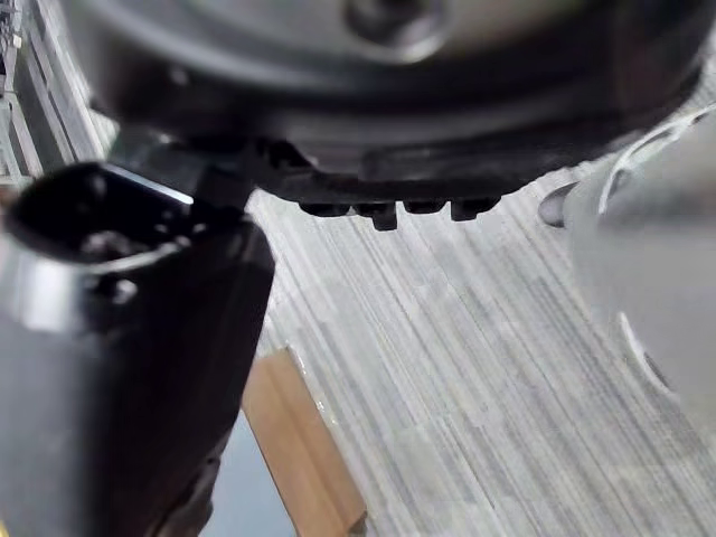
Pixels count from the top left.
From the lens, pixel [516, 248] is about 66.2 cm away.
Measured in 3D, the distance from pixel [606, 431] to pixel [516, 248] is 37.9 cm.
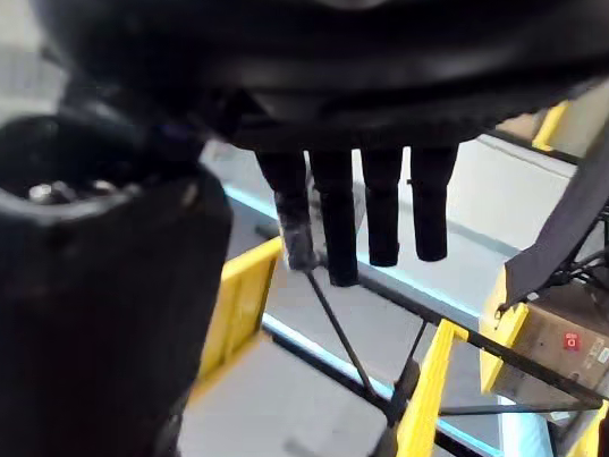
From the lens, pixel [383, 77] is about 5.3 cm away.
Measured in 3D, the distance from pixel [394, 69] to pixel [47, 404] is 7.5 cm.
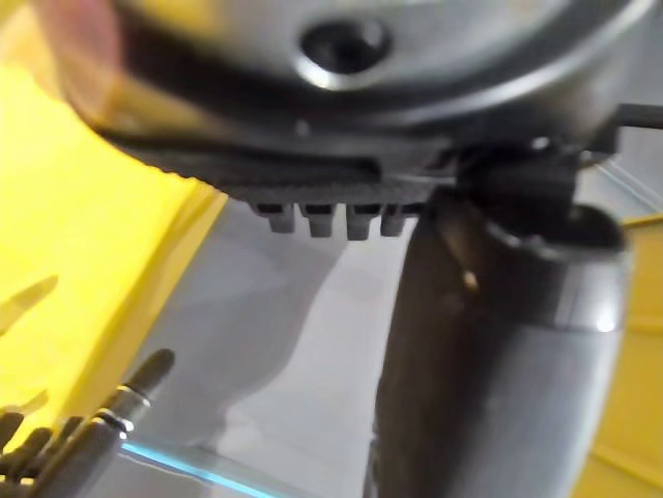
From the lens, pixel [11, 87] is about 13.6 cm away.
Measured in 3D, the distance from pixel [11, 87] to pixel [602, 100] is 22.0 cm.
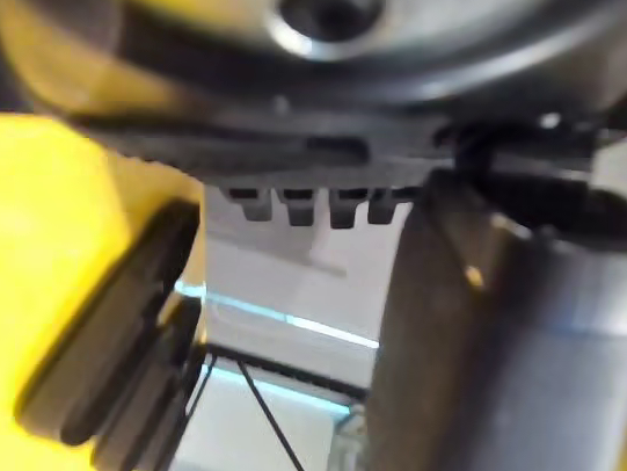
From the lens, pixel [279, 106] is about 4.9 cm away.
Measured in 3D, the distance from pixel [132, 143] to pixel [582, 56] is 6.4 cm.
